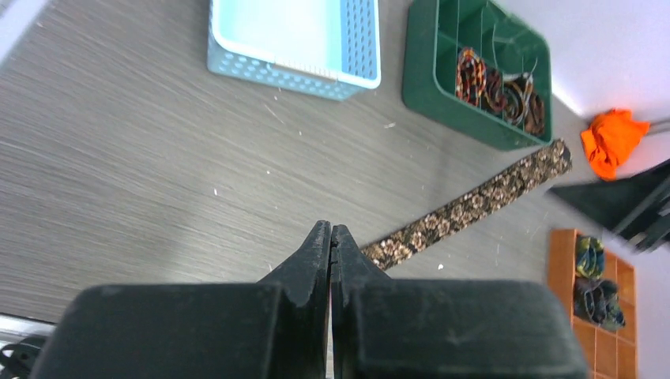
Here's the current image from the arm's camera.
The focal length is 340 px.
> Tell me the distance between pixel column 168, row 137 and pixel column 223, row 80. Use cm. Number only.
9.9
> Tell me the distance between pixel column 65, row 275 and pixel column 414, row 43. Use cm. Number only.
55.3
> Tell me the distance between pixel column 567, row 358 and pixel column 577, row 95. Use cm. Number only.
102.6
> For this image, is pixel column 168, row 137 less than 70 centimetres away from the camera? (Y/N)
Y
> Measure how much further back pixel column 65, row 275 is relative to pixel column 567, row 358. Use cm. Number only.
28.6
